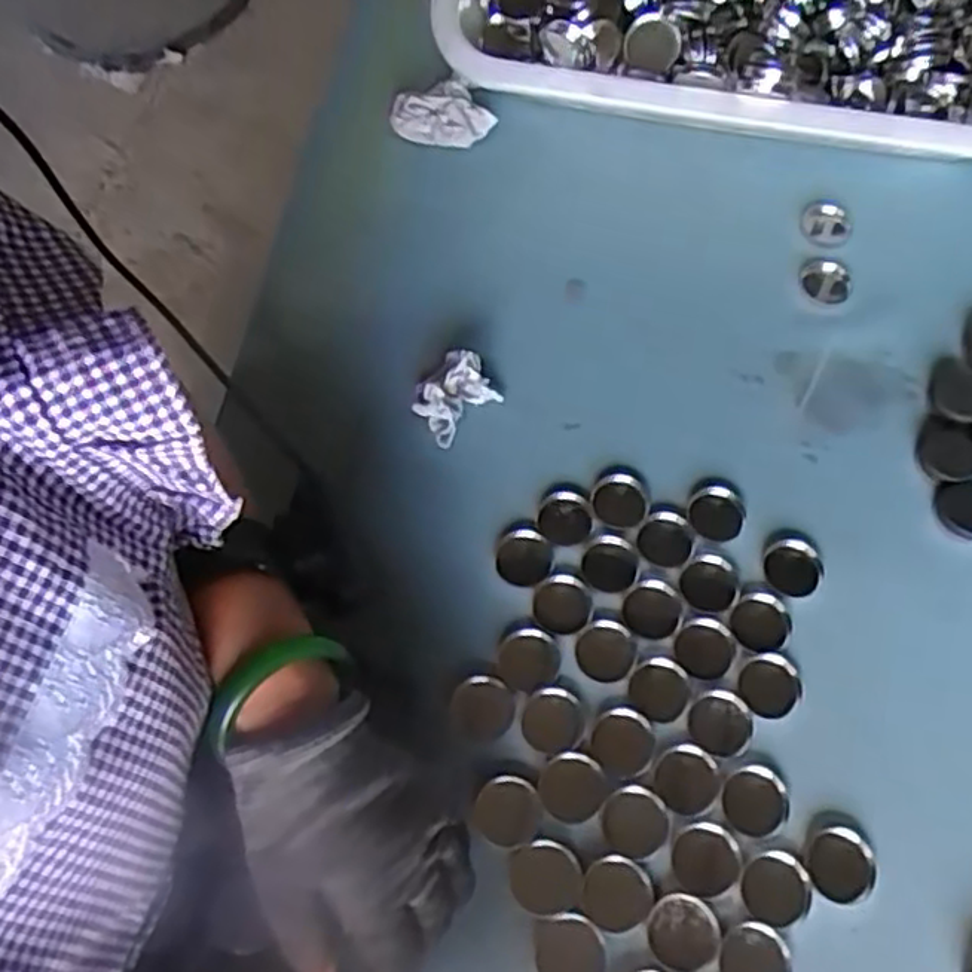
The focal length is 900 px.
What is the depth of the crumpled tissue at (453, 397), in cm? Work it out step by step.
Opposite edges: (413, 414), (480, 357)
True size ≈ 5.4 cm
Size in the image = sqrt((480 - 413)^2 + (414 - 357)^2) = 88 px
Distance = focal length * true size / size in the image = 900 * 5.4 / 88 = 55.2 cm
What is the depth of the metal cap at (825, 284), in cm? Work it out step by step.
Opposite edges: (799, 281), (852, 281)
True size ≈ 3.6 cm
Size in the image = 852 - 799 = 53 px
Distance = focal length * true size / size in the image = 900 * 3.6 / 53 = 61.1 cm
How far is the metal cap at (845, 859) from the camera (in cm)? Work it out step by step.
Opposite edges: (840, 824), (840, 904)
True size ≈ 3.9 cm
Size in the image = 904 - 824 = 80 px
Distance = focal length * true size / size in the image = 900 * 3.9 / 80 = 43.9 cm
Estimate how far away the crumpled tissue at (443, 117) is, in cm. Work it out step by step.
Opposite edges: (389, 119), (497, 119)
True size ≈ 8.1 cm
Size in the image = 497 - 389 = 108 px
Distance = focal length * true size / size in the image = 900 * 8.1 / 108 = 67.5 cm
